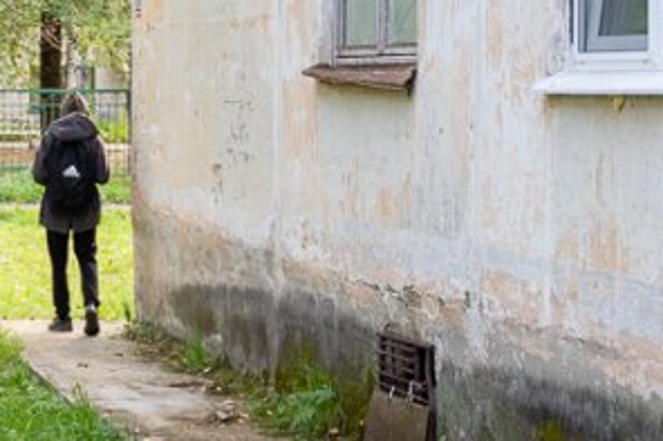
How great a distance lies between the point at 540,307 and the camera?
7931mm

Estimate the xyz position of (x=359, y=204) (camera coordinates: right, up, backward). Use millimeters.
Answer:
(147, 82, -10151)

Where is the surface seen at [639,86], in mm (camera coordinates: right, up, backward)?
(1100, 480, -6929)

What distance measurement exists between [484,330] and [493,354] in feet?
0.50

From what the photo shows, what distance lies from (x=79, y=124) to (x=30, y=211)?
13758mm

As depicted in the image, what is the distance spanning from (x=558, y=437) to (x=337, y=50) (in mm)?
3602

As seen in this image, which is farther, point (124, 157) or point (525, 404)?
point (124, 157)

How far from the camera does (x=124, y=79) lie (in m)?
50.3

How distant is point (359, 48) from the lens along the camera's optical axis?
10.5 meters

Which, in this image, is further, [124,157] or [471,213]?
[124,157]

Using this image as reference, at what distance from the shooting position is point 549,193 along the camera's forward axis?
7.83 m

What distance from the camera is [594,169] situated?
292 inches

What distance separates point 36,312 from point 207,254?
3.82 metres

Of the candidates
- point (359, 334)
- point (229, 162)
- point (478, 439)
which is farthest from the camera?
point (229, 162)

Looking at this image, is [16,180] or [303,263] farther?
[16,180]

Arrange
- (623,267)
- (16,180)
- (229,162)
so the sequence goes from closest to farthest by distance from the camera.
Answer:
1. (623,267)
2. (229,162)
3. (16,180)

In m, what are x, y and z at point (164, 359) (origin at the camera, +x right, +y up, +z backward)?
(-1.18, -0.98, -13.54)

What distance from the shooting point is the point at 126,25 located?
37.6 meters

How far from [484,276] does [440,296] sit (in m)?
0.55

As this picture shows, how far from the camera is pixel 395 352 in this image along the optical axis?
9.61 m

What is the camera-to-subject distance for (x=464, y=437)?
28.8 feet

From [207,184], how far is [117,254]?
29.5 ft

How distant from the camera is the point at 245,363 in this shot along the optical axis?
12.2 meters
